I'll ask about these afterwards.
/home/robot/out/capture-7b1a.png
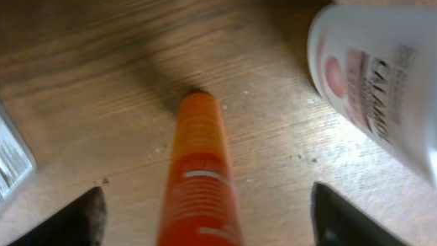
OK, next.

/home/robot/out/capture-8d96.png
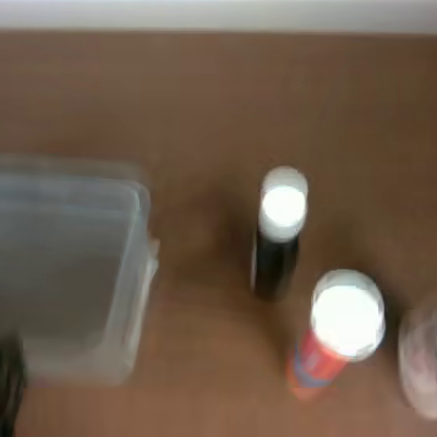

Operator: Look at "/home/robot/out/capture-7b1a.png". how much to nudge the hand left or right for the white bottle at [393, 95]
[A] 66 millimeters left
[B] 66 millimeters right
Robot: [B]
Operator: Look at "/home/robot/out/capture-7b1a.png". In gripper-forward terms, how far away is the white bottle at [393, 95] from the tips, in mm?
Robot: 12 millimeters.
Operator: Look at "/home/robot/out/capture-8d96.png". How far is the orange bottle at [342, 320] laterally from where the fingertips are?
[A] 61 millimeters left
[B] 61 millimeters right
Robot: [B]
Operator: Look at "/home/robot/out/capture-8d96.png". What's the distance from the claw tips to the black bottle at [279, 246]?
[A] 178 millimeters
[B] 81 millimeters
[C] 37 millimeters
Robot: [A]
